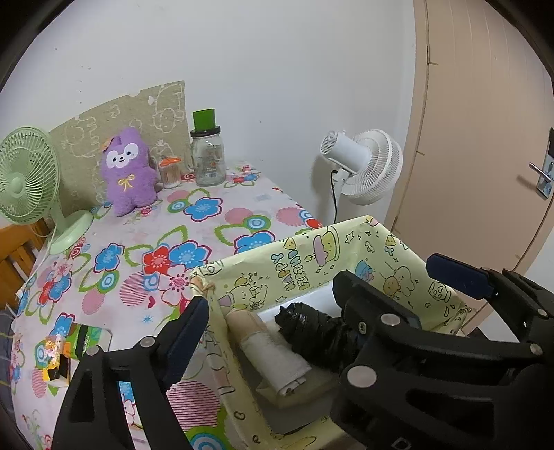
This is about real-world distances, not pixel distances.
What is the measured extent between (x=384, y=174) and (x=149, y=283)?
2.165ft

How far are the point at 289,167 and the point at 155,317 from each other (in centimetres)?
67.7

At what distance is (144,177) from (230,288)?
410mm

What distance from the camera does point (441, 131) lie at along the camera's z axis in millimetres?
696

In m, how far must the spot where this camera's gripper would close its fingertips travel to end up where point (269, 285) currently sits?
0.07

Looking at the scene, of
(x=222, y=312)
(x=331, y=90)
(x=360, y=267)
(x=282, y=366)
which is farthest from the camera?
(x=331, y=90)

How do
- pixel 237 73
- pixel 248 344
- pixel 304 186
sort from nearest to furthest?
pixel 248 344 < pixel 237 73 < pixel 304 186

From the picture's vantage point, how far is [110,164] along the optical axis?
0.37m

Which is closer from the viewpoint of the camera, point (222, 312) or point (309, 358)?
point (309, 358)

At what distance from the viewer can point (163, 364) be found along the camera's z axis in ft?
0.21

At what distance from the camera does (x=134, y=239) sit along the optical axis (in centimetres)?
34.6

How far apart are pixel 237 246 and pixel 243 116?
45.6 cm

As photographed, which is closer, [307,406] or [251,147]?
[307,406]

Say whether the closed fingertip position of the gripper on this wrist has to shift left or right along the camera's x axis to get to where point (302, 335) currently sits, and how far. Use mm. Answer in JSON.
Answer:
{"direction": "right", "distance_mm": 19}

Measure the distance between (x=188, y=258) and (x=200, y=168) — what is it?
0.849 ft

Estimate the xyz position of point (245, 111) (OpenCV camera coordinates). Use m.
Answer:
(-0.103, -0.398, 0.557)

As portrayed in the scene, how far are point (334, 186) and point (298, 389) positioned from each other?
0.67 meters

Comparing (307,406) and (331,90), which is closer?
(307,406)

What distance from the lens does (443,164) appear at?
762mm

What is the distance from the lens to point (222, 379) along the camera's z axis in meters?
0.10

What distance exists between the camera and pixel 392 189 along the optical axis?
112.7 cm

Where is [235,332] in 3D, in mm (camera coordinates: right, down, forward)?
(-40, 83, 181)

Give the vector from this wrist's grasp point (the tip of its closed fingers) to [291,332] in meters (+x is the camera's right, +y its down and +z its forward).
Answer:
(0.010, 0.042, 0.039)

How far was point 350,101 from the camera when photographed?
68.2 centimetres

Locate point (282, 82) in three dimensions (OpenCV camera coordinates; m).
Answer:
(0.011, -0.510, 0.540)

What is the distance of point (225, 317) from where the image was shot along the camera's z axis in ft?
0.64

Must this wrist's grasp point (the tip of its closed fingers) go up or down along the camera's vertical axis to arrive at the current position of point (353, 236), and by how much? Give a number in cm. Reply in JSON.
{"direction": "up", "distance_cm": 4.0}
